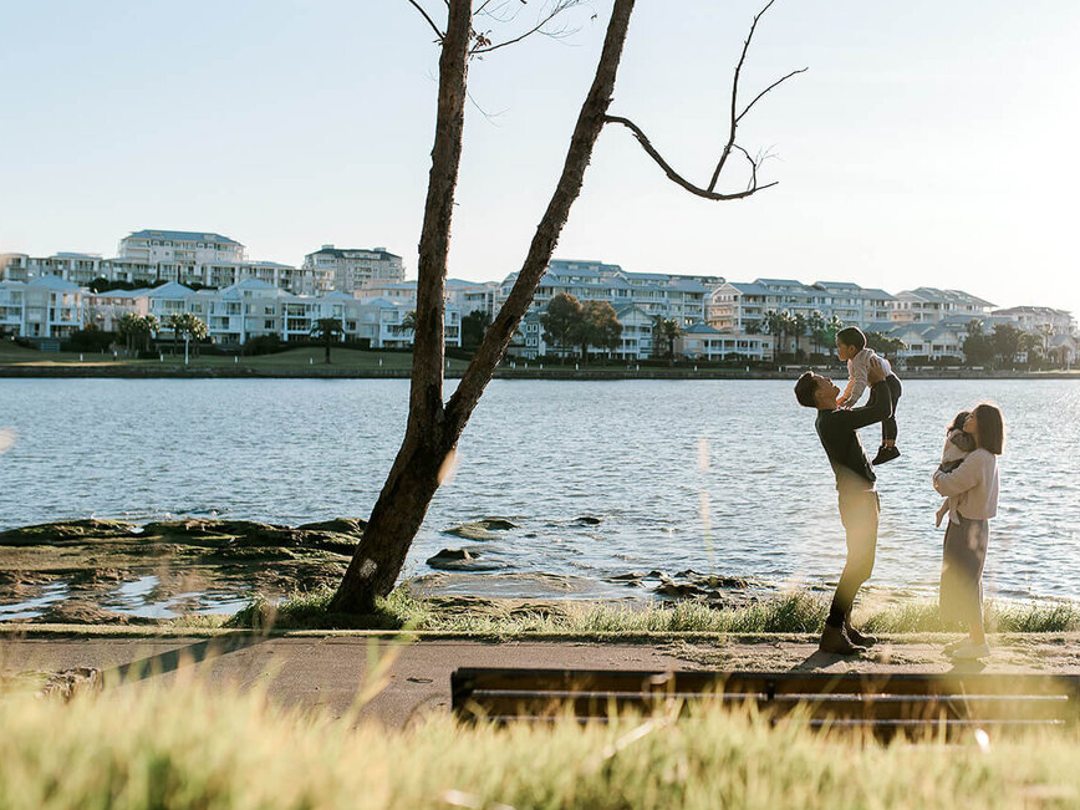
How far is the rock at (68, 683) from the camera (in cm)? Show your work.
Edge pixels: (40, 691), (103, 677)
Real size ≈ 36.3 cm
Size in pixels = √((103 − 40)² + (691 − 677)²) = 65 px
Focal length ≈ 1120 px
Distance from the camera = focal length × real size / size in pixels = 1120 × 36.3 / 65 = 625.5 cm
